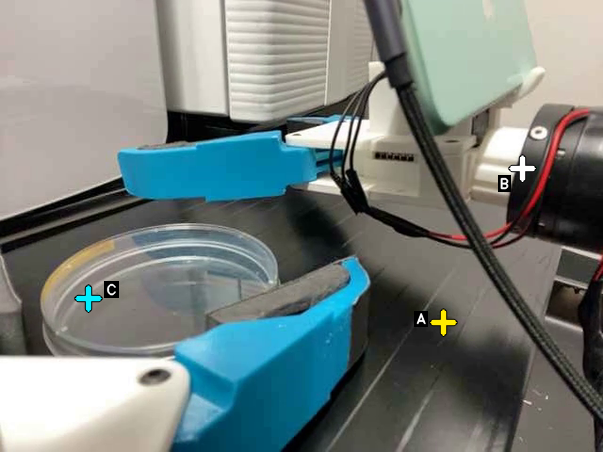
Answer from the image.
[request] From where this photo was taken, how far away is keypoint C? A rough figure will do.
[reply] ~19 centimetres
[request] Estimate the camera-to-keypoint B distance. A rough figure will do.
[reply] ~17 centimetres
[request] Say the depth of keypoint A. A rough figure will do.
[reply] ~20 centimetres
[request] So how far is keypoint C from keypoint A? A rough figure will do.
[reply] ~16 centimetres
